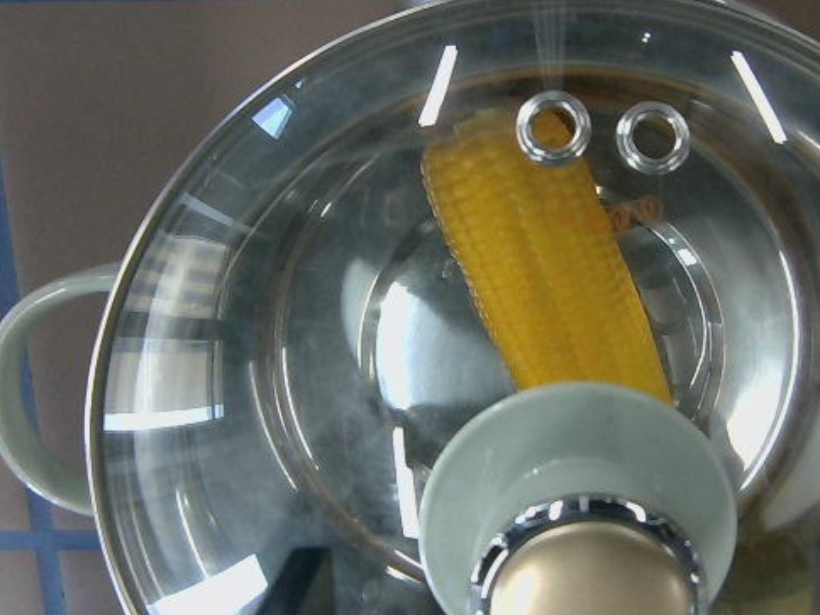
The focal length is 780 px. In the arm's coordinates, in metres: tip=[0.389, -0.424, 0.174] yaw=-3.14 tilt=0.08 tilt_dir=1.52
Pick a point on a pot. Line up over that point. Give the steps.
Pot: pixel (375, 258)
Spot straight below the gripper: (568, 556)
Gap right in the image ~ -0.059 m
Gap up in the image ~ 0.043 m
Image right, in the arm's axes = (cos(yaw), sin(yaw)) = (cos(-3.14), sin(-3.14)) = (-1.000, -0.002)
Image up, in the arm's axes = (-sin(yaw), cos(yaw)) = (0.002, -1.000)
Move = gap right * image right + gap up * image up = -0.059 * (-1.000, -0.002) + 0.043 * (0.002, -1.000) = (0.059, -0.043) m
Target = tip + move = (0.389, -0.424) + (0.059, -0.043) = (0.448, -0.467) m
Distance to move = sqrt(0.059**2 + (-0.043)**2) = 0.073 m
Already lined up (within 0.02 m)? 0.073 >= 0.02, so no
